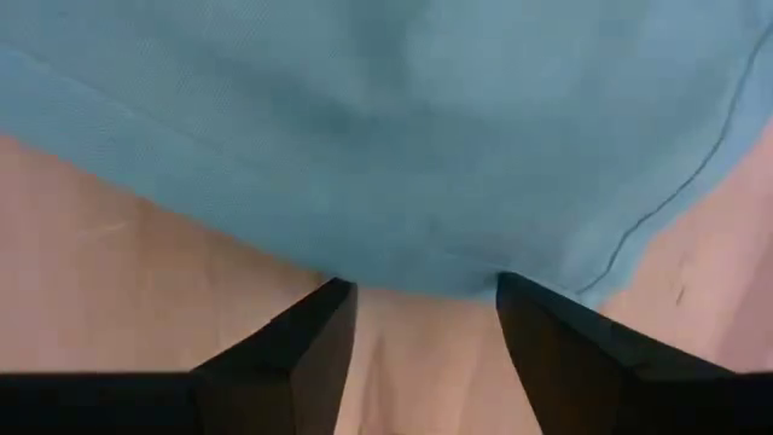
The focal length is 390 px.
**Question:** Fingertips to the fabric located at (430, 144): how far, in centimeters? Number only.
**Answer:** 4.0

